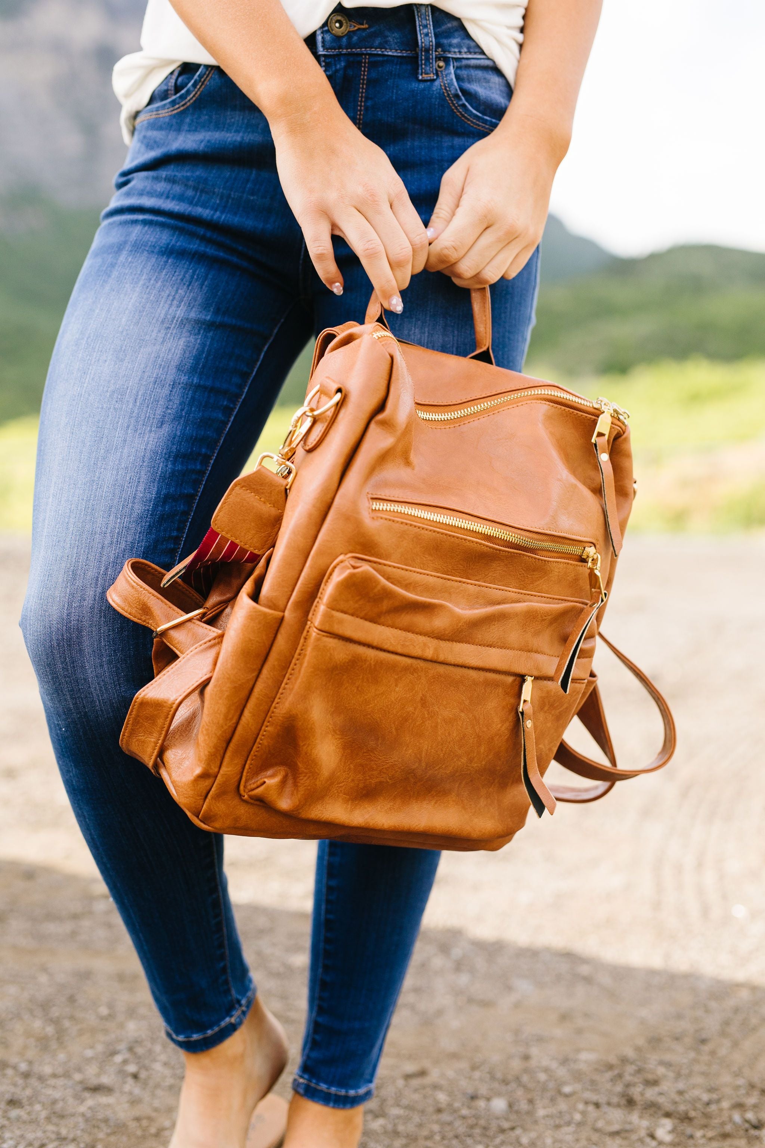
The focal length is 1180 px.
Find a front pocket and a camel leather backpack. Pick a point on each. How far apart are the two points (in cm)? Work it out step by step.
Front pocket: at (414, 704), depth ≈ 78.2 cm
Camel leather backpack: at (392, 606), depth ≈ 76.0 cm
Difference in the image plane ≈ 6.7 cm
Depth difference = 78.2 - 76.0 = 2.2 cm
Distance = √(difference in the image plane² + depth difference²) = √(6.7² + 2.2²) = 7.1 cm
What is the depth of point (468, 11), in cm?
86.3
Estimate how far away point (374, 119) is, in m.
0.86
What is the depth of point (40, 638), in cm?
81.0
